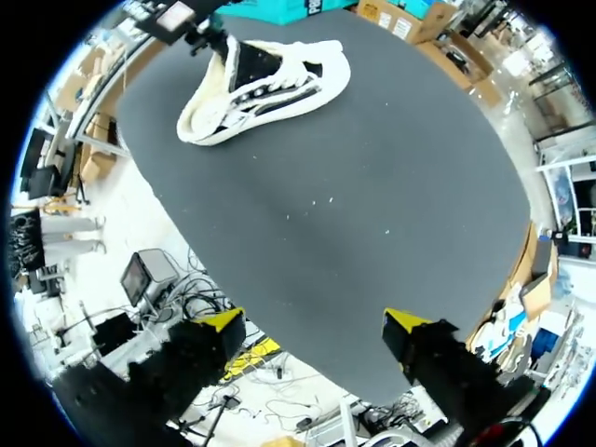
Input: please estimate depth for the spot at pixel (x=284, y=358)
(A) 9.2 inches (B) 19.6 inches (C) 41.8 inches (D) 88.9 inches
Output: C
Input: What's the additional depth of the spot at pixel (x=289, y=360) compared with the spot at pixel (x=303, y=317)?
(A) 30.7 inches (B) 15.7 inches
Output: A
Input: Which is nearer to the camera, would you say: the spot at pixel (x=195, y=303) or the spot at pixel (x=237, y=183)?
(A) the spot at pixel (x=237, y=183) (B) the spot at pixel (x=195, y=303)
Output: A
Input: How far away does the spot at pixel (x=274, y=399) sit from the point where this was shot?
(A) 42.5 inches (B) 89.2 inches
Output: A
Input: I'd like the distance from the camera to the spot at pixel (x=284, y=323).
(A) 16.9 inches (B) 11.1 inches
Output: B
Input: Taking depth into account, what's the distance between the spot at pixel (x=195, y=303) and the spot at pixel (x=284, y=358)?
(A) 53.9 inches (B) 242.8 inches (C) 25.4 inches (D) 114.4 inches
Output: C
